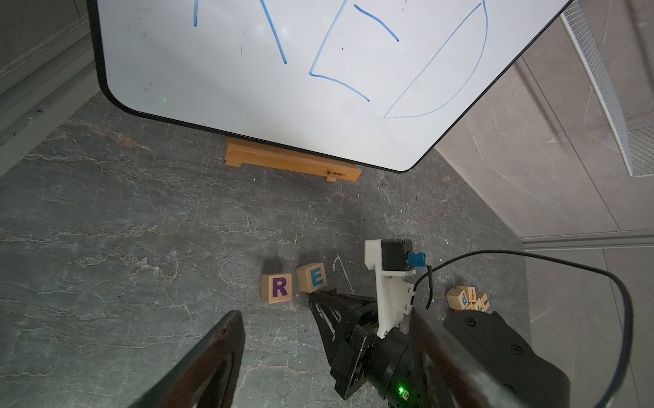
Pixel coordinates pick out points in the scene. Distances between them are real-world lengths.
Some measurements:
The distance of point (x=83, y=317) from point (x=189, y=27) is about 25.0 centimeters.
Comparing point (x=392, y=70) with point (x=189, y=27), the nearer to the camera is point (x=189, y=27).
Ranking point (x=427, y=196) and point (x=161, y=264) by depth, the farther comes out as point (x=427, y=196).
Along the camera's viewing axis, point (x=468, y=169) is 65.9 centimeters out.
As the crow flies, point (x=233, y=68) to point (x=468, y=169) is 67.0 centimeters.
